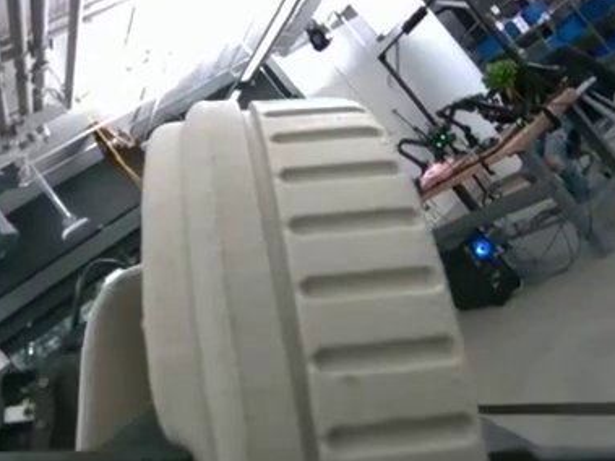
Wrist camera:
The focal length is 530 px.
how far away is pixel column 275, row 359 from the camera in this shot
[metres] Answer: Approximately 0.061 m.
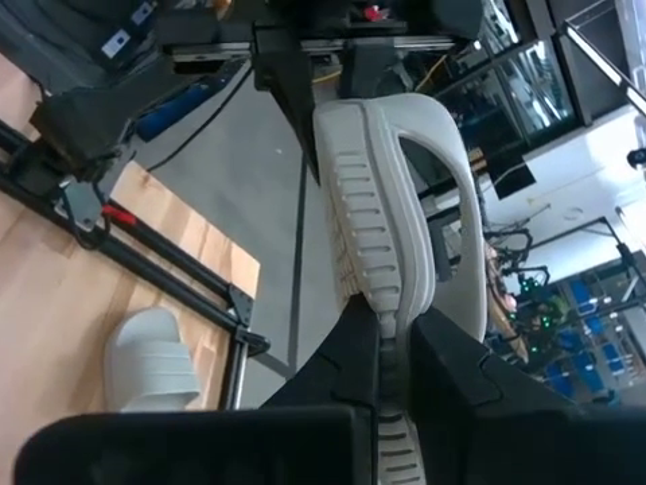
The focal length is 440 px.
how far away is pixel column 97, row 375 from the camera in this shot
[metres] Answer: Approximately 0.543 m.
